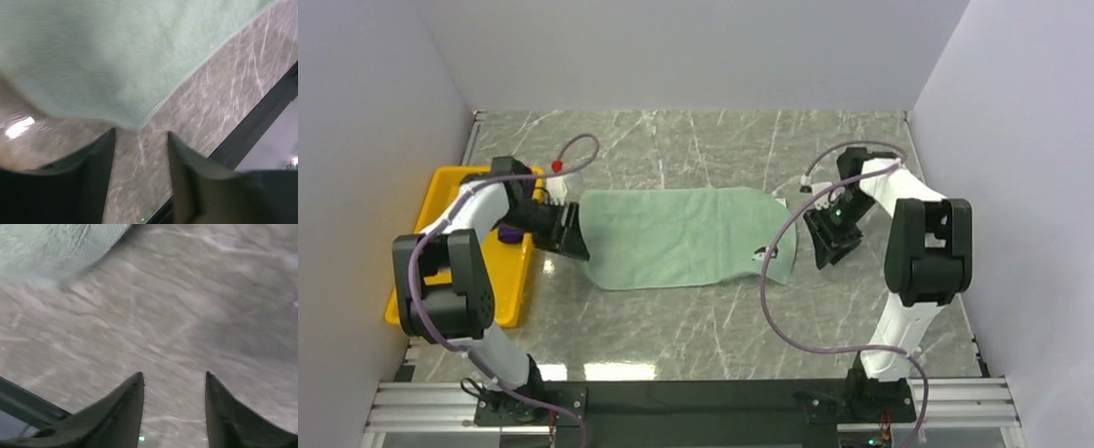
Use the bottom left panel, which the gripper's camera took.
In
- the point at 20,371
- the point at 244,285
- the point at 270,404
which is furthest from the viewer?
the point at 20,371

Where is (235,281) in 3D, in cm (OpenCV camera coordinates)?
(3.9, -2.5, 12.9)

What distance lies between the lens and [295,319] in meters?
0.128

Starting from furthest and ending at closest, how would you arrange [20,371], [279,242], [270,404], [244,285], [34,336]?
[20,371] > [34,336] > [270,404] > [244,285] > [279,242]

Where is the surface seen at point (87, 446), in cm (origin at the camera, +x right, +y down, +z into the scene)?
(-1.4, 2.5, 6.7)

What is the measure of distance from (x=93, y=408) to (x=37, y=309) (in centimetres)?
13.5

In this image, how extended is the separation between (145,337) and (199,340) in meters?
0.036

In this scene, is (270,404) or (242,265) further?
(270,404)

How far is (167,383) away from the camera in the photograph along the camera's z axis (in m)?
0.213

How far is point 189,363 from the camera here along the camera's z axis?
18.6 cm

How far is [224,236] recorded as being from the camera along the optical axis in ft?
0.381

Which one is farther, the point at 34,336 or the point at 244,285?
the point at 34,336

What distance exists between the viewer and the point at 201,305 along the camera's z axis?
5.78 inches

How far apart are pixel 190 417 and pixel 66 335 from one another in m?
0.117

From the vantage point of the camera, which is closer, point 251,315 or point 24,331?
point 251,315

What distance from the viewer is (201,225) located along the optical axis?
117 mm

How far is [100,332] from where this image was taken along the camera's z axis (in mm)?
201

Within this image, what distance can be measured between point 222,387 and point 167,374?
0.292 ft

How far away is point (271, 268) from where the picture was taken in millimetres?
116

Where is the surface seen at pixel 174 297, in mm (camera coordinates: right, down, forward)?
(13, -20, 151)

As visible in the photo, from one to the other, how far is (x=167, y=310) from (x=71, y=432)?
9.6cm

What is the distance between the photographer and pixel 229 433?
72 millimetres

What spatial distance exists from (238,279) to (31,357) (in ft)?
0.695
